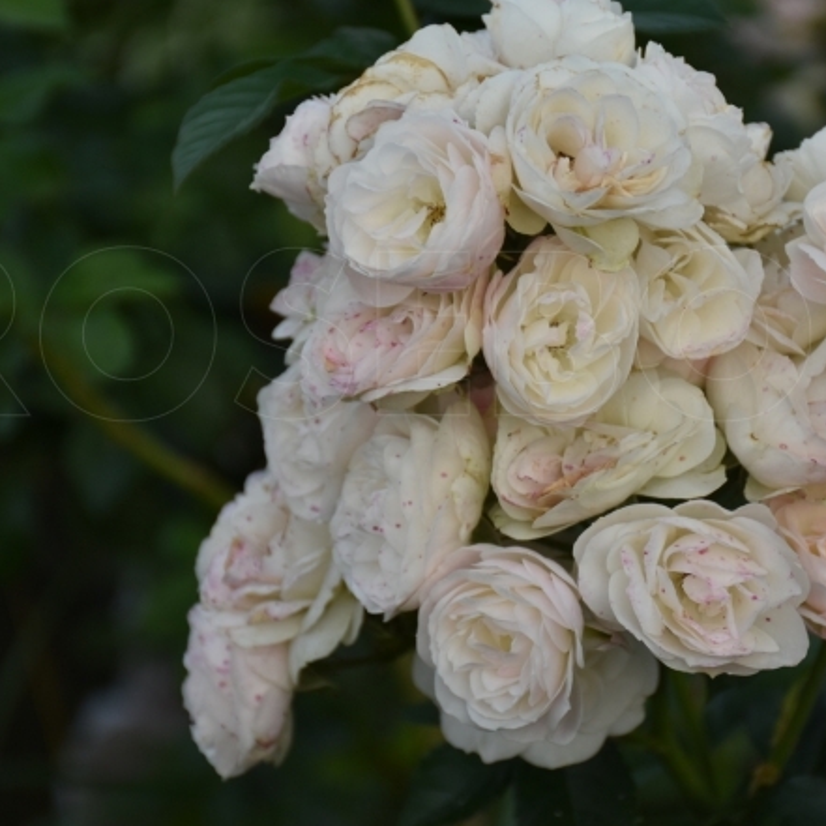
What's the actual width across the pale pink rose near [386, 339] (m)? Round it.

0.04 m

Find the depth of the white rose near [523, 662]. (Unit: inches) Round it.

18 in

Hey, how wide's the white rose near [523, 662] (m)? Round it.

0.06 m

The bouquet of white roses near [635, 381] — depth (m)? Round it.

0.46 m

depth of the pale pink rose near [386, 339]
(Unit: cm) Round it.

45 cm

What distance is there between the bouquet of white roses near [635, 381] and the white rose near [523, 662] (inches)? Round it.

3 in

